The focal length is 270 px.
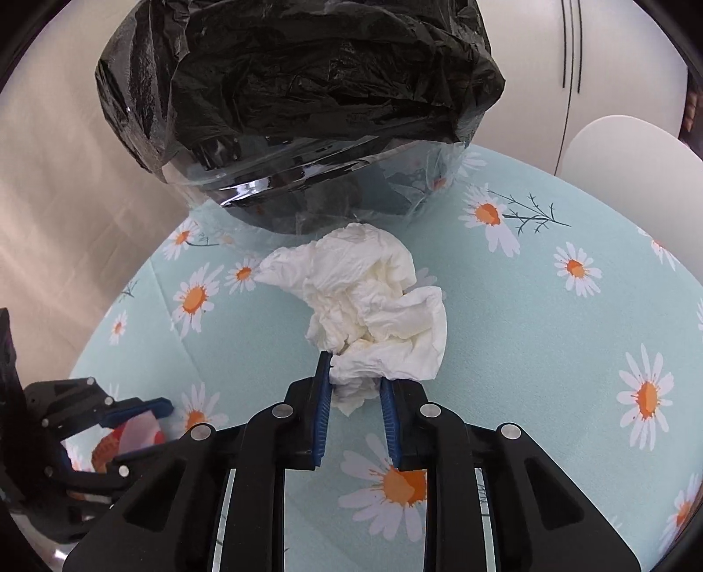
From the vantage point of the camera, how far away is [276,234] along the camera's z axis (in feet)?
0.544

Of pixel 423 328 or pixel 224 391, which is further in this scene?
pixel 224 391

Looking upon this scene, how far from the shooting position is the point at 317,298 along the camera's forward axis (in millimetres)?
120

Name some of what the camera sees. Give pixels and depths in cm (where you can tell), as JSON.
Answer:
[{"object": "clear bin", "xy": [308, 194]}, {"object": "daisy-print desk", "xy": [549, 335], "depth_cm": 11.9}, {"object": "black bag", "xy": [299, 75], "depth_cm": 5.7}, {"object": "crumpled white tissue", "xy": [374, 299], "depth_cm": 10.6}]

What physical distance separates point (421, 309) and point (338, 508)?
0.105 metres

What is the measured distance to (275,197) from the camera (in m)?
0.123

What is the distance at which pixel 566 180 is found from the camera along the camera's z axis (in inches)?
33.19

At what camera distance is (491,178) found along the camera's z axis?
0.190m

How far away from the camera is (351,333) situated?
0.112m

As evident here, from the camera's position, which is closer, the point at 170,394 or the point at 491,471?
the point at 491,471

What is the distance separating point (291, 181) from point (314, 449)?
106 mm

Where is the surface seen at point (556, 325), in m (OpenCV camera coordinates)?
(0.117, 0.019, 0.120)

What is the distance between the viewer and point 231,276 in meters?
0.202

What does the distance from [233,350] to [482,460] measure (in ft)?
0.510

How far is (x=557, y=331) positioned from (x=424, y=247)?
0.100 metres

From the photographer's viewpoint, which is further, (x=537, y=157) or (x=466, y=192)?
(x=537, y=157)

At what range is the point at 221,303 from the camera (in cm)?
18.9

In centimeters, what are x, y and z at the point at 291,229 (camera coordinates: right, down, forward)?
(-3.5, -3.8, 15.6)
